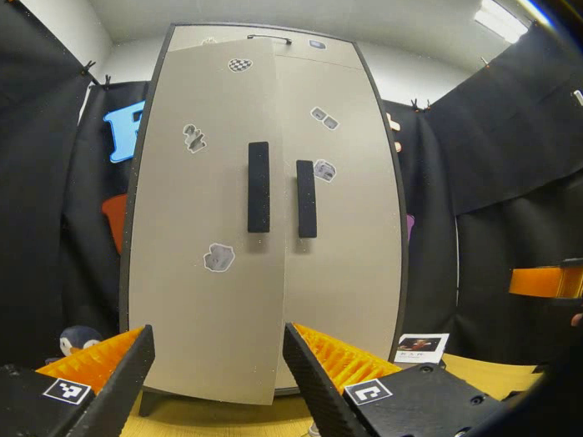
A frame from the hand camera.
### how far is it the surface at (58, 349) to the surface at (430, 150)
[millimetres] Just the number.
1885

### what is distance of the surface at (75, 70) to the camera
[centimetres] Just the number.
78.8

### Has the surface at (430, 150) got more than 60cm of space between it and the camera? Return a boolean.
True

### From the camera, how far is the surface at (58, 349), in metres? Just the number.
0.599

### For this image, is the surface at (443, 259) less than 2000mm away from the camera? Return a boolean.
True

